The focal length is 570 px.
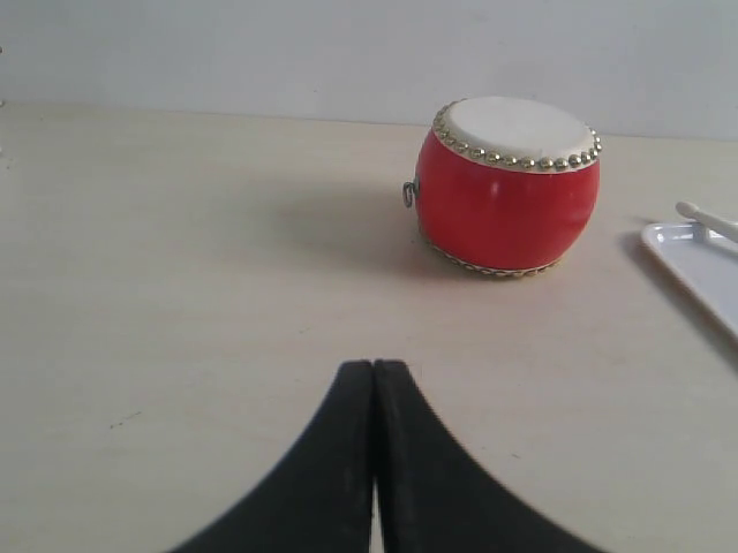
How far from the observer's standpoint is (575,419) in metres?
0.332

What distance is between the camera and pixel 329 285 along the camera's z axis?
0.416 metres

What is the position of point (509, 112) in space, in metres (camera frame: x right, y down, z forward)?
(0.109, -0.106, 0.435)

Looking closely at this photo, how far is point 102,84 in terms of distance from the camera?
24.93 inches

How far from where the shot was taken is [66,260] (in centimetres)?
41.9

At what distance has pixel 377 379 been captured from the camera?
0.343ft

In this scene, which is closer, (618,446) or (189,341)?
(618,446)

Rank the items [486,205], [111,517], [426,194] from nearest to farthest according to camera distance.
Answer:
[111,517] < [486,205] < [426,194]

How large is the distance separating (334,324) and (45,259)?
22.0cm

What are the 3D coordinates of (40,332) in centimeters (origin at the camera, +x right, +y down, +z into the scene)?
(-20.4, 5.1, 36.0)

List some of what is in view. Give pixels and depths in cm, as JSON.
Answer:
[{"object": "red drum", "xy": [507, 186], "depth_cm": 38.3}]

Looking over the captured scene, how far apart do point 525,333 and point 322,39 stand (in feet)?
1.290

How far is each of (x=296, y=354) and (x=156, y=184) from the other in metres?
0.249

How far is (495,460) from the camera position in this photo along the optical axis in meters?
0.307

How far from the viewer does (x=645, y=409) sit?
1.122 feet

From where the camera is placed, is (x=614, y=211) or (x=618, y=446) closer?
(x=618, y=446)

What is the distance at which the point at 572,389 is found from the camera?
351 millimetres

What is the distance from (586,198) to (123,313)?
32.8 cm
